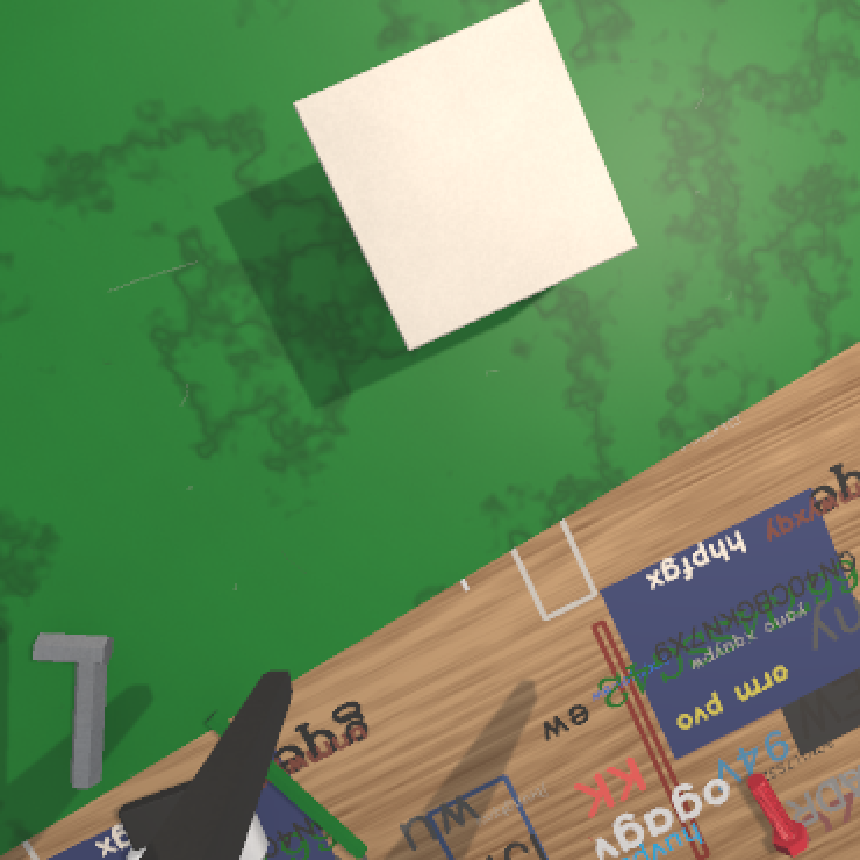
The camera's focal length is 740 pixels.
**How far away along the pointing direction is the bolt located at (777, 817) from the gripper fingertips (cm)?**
6.9 centimetres

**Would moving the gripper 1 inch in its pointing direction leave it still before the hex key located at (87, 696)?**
yes

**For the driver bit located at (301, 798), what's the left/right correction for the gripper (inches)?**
2.6 inches left

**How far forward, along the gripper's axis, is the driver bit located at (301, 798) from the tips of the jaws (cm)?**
5.8 centimetres

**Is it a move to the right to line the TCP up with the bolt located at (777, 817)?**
yes

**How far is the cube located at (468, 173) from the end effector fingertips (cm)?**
9.4 centimetres

